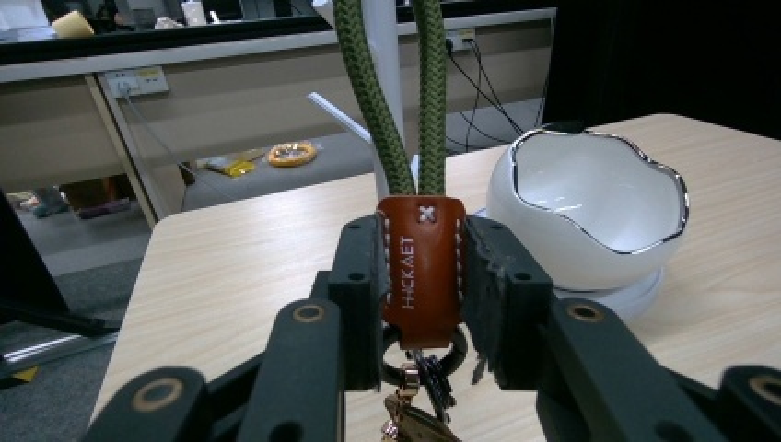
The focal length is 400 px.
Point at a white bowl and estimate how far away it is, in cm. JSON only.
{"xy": [590, 201], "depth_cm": 33.9}
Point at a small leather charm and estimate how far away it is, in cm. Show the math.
Position in the image: (420, 218)
Opposite edges: (421, 196), (421, 347)
Apparent size = 347 - 196 = 151 px
Physical size ≈ 3.5 cm
Distance = focal length * physical size / apparent size = 400 * 3.5 / 151 = 9.3 cm
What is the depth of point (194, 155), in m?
1.454
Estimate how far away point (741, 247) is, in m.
0.367
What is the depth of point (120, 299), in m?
1.298
